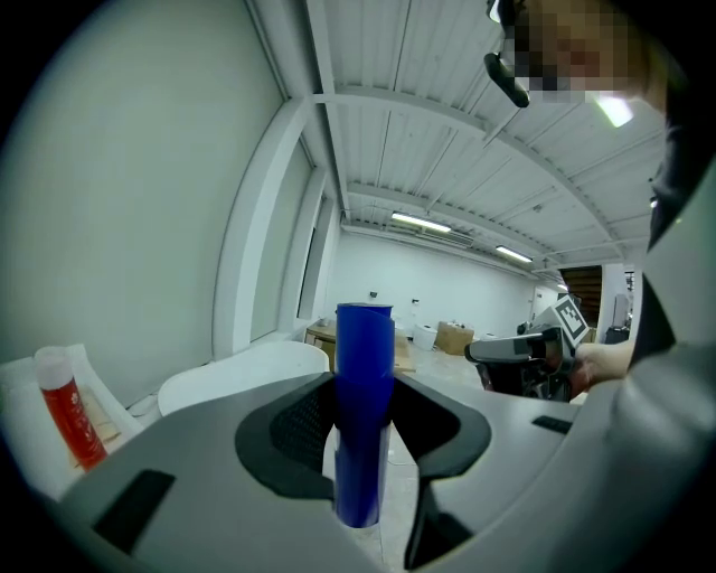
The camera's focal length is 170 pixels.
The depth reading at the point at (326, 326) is 2.19 m.
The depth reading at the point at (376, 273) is 4.27 m.
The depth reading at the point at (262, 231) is 1.06 m.
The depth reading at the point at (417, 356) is 3.29 m.
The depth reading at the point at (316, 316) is 3.07 m.
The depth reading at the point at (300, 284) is 2.01 m.
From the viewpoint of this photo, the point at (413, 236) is 3.90 m away.
